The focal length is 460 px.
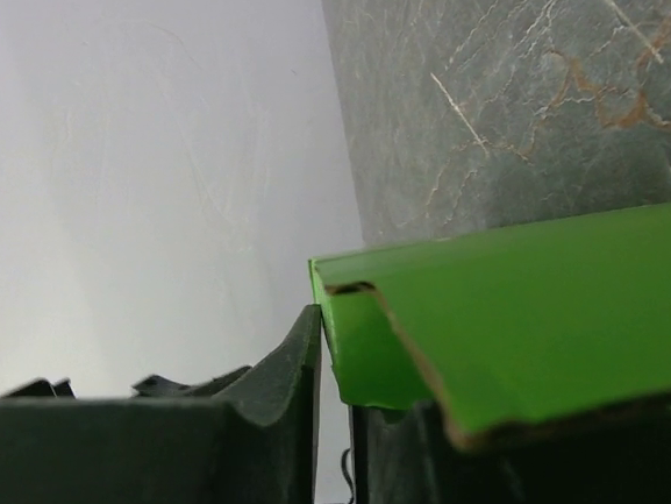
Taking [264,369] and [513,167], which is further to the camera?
[513,167]

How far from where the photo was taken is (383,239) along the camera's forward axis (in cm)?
44.8

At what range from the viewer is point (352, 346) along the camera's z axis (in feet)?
0.30

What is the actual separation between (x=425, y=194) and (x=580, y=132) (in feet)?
0.52

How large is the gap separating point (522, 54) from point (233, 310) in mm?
581

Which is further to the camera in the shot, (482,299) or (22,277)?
(22,277)

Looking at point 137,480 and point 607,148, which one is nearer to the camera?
point 137,480

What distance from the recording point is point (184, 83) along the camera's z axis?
0.61 metres

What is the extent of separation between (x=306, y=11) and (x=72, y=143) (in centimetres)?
35.7

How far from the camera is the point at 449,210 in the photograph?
243mm

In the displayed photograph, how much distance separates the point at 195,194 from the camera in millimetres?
633

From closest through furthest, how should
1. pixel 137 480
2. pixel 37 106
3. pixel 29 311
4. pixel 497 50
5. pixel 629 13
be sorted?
pixel 137 480 → pixel 629 13 → pixel 497 50 → pixel 37 106 → pixel 29 311

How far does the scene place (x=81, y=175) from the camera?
0.61 meters

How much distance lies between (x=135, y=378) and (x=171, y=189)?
28.7cm

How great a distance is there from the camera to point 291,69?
2.018ft

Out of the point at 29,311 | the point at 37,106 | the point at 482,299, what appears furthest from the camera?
the point at 29,311

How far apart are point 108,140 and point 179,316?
0.26 meters

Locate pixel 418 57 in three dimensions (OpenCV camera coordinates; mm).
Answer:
(44, -103, 243)

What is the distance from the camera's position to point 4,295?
0.63m

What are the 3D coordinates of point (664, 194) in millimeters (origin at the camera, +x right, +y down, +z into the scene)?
(73, -13, 100)

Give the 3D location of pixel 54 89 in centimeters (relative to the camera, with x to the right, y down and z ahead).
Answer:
(-36.6, -21.2, 59.3)

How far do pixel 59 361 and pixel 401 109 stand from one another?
2.047 ft

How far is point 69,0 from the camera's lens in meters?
0.58
